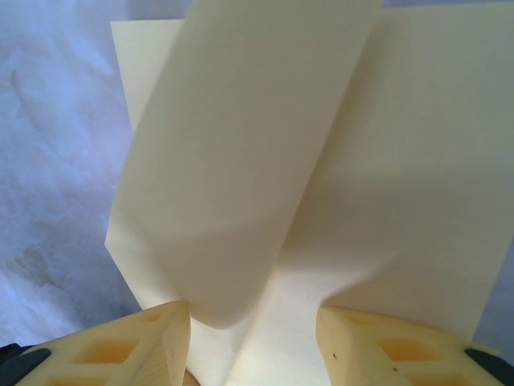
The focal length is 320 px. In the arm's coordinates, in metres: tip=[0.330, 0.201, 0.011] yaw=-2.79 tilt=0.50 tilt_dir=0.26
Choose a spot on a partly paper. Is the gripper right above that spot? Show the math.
Partly paper: at (400, 232)
Where the gripper would land: (261, 313)
Error right in the image ≈ 0.033 m
Error up in the image ≈ 0.037 m
Image right, in the arm's axes = (cos(yaw), sin(yaw)) = (cos(-2.79), sin(-2.79)) = (-0.939, -0.344)
Image up, in the arm's axes = (-sin(yaw), cos(yaw)) = (0.344, -0.939)
Move = error right × image right + error up × image up = 0.033 × (-0.939, -0.344) + 0.037 × (0.344, -0.939) = (-0.018, -0.046) m
Target = tip + move = (0.330, 0.201) + (-0.018, -0.046) = (0.312, 0.155) m
Length of the move = √((-0.018)² + (-0.046)²) = 0.049 m
Lined up (within 0.02 m)? 0.049 ≥ 0.02, so no
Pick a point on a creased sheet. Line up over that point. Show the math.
Creased sheet: at (243, 102)
Where the gripper would land: (261, 313)
Error right in the image ≈ -0.001 m
Error up in the image ≈ 0.061 m
Image right, in the arm's axes = (cos(yaw), sin(yaw)) = (cos(-2.79), sin(-2.79)) = (-0.939, -0.344)
Image up, in the arm's axes = (-sin(yaw), cos(yaw)) = (0.344, -0.939)
Move = error right × image right + error up × image up = -0.001 × (-0.939, -0.344) + 0.061 × (0.344, -0.939) = (0.022, -0.057) m
Target = tip + move = (0.330, 0.201) + (0.022, -0.057) = (0.352, 0.144) m
Length of the move = √(0.022² + (-0.057)²) = 0.061 m
Already lined up (within 0.02 m)? 0.061 ≥ 0.02, so no
